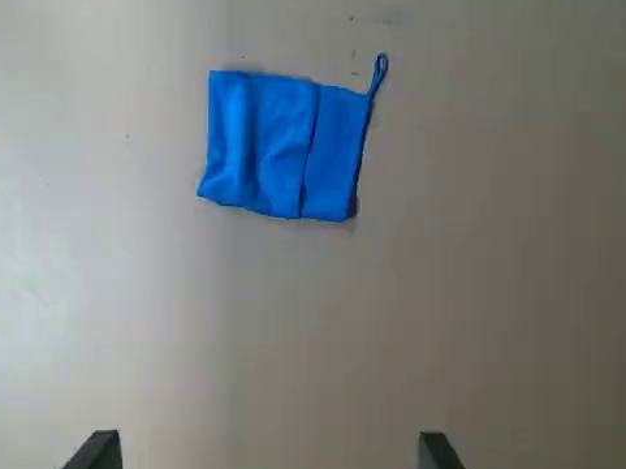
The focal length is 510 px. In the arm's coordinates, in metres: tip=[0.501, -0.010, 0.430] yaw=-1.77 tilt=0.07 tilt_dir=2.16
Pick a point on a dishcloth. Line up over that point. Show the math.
Dishcloth: at (288, 145)
Going straight down, the gripper lands at: (312, 246)
Gap right in the image: about -0.026 m
Gap up in the image: about 0.113 m
Image right, in the arm's axes = (cos(yaw), sin(yaw)) = (cos(-1.77), sin(-1.77)) = (-0.198, -0.980)
Image up, in the arm's axes = (-sin(yaw), cos(yaw)) = (0.980, -0.198)
Move = gap right * image right + gap up * image up = -0.026 * (-0.198, -0.980) + 0.113 * (0.980, -0.198) = (0.116, 0.003) m
Goal = tip + move = (0.501, -0.010) + (0.116, 0.003) = (0.617, -0.007) m
Distance to move = sqrt(0.116^2 + 0.003^2) = 0.116 m
Lined up before the move (within 0.02 m)? 0.116 >= 0.02, so no
